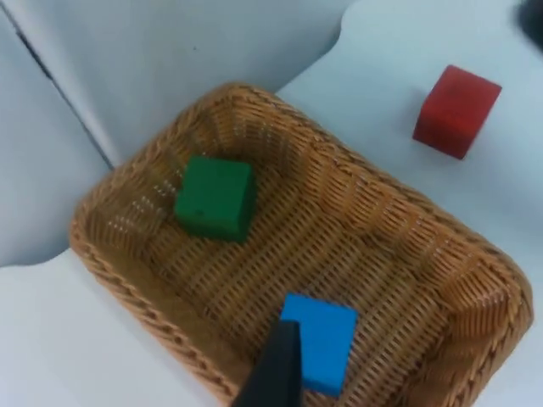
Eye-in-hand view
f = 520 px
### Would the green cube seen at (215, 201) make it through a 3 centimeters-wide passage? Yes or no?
no

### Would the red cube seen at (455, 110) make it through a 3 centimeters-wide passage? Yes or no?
no

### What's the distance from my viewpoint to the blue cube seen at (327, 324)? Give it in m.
Roughly 0.342 meters.

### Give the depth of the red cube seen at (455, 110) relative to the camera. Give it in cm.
I'd say 42.5 centimeters.

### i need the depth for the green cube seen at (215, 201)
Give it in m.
Close to 0.388 meters.

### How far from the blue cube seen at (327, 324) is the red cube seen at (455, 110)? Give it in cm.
Straight line: 20.9 centimeters.

